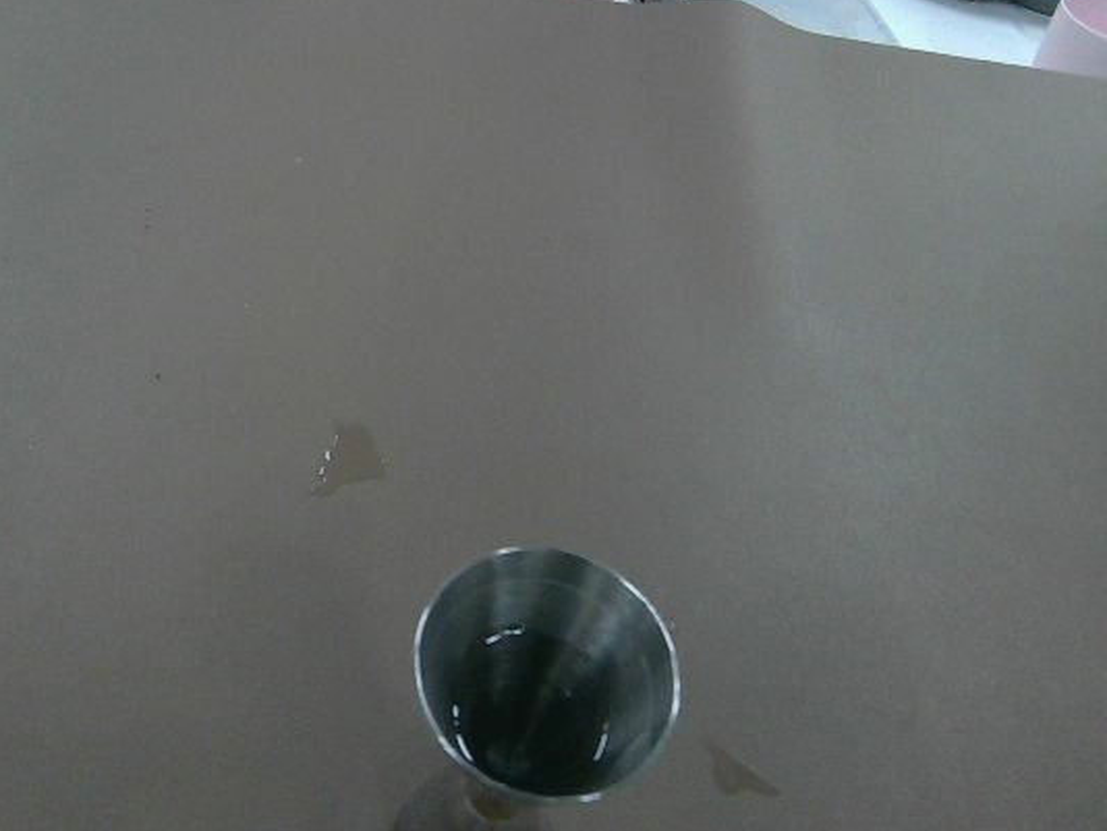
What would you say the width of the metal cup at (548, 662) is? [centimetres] 4.8 cm
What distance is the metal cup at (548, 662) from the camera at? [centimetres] 19.9 cm
